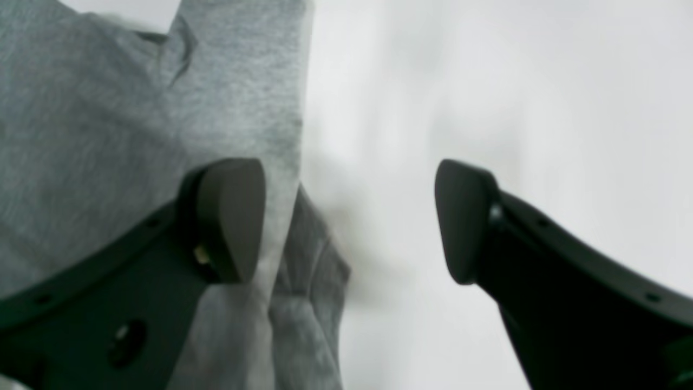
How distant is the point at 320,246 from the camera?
0.582ft

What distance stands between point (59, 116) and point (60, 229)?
0.07m

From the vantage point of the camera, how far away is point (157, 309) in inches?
2.59

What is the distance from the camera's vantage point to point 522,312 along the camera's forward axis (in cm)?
6.8

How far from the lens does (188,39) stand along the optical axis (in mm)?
197

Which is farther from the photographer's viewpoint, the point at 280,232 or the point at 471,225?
the point at 280,232

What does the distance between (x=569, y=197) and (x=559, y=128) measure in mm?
44

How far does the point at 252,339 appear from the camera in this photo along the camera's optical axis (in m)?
0.17

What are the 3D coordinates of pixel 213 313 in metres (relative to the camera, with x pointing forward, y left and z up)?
(0.168, 0.076, -0.067)

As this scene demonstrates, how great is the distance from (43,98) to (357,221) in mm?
225

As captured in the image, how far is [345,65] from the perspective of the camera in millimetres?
194

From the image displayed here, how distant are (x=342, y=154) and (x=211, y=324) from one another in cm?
12.5

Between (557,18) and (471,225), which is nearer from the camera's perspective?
(471,225)

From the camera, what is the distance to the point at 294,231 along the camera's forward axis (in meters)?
0.18

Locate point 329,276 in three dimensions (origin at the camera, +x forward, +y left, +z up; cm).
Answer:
(17.5, 1.0, -4.8)

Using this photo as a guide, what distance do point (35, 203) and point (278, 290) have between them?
16.9 cm

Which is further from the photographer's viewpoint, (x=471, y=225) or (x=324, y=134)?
(x=324, y=134)

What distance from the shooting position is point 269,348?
16.8 cm

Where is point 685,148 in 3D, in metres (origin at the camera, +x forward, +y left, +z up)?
(0.182, -0.212, 0.030)

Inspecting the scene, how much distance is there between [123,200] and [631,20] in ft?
1.15

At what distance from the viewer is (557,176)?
182 mm
